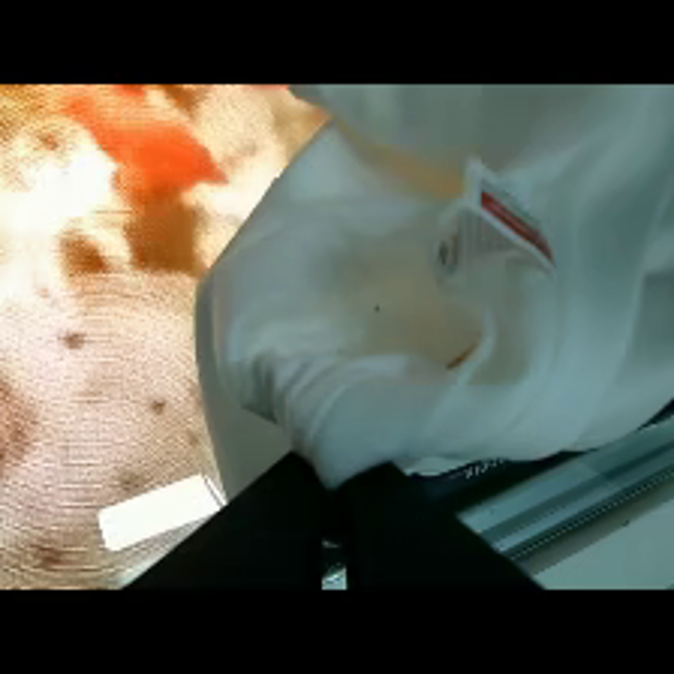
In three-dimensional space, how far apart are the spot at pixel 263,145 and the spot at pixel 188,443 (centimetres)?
9.7 cm
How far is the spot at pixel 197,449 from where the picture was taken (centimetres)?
23.7 cm
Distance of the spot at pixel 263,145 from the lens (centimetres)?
21.9 cm
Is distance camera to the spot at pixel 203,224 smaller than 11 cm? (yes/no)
no
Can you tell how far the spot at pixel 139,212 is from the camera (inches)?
8.2 in
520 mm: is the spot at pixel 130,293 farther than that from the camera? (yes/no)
no
